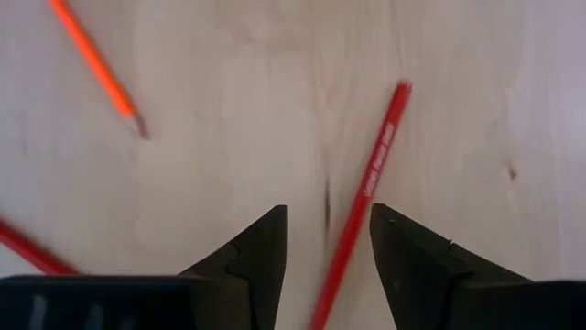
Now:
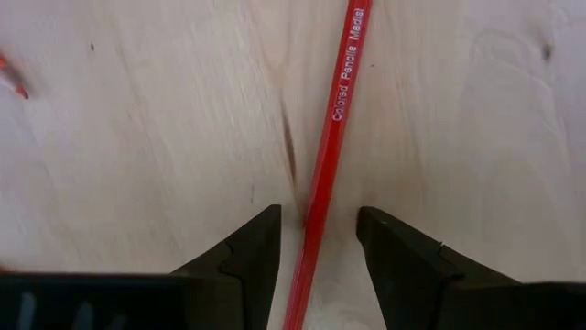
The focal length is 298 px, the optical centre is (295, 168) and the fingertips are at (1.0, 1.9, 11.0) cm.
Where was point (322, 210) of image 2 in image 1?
[345, 254]
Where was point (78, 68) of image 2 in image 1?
[185, 126]
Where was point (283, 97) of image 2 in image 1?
[328, 172]
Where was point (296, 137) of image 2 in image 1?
[333, 204]
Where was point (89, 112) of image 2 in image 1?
[184, 155]
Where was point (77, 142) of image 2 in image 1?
[169, 174]
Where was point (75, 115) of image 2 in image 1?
[173, 155]
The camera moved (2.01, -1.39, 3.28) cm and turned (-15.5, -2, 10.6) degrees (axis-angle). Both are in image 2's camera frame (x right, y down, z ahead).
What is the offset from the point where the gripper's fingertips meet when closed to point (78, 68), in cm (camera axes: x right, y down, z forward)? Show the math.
Same point in image 1: (185, 126)
Lens distortion: small
With the camera's turn undone = (185, 126) rotated by (15.5, 2, -10.6) degrees = (176, 62)
Parallax in x = 176 − 78 = 98 px
Pixels from centre = 176 − 295 = -119 px
Depth = (focal length × move right − pixels from centre × move ahead) / parallax = (298 × 2.01 − (-119) × 3.28) / 98 = (598.98 − (-390.32)) / 98 = 989.3 / 98 = 10.1 cm
Right of the camera = (x − centre x) × depth / focal length = (78 − 295) × 10.1 / 298 = -7.4 cm
Down from the camera = (y − centre y) × depth / focal length = (68 − 168) × 10.1 / 298 = -3.4 cm
From the fingertips = (right, down, depth) − fingertips = (-7.4, -3.4, 10.1) − (1.0, 1.9, 11.0) = (-8.4, -5.3, -0.9) cm
Would closing now pinch that exact spot? no
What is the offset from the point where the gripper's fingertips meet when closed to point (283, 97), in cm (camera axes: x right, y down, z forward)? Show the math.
Same point in image 1: (328, 172)
Lens distortion: small
With the camera's turn undone = (328, 172) rotated by (15.5, 2, -10.6) degrees = (332, 82)
Parallax in x = 332 − 283 = 49 px
Pixels from centre = 332 − 295 = 37 px
Depth = (focal length × move right − pixels from centre × move ahead) / parallax = (298 × 2.01 − 37 × 3.28) / 49 = (598.98 − 121.36) / 49 = 477.62 / 49 = 9.7 cm
Right of the camera = (x − centre x) × depth / focal length = (283 − 295) × 9.7 / 298 = -0.4 cm
Down from the camera = (y − centre y) × depth / focal length = (97 − 168) × 9.7 / 298 = -2.3 cm
From the fingertips = (right, down, depth) − fingertips = (-0.4, -2.3, 9.7) − (1.0, 1.9, 11.0) = (-1.4, -4.2, -1.3) cm
Would closing now pinch that exact spot? no
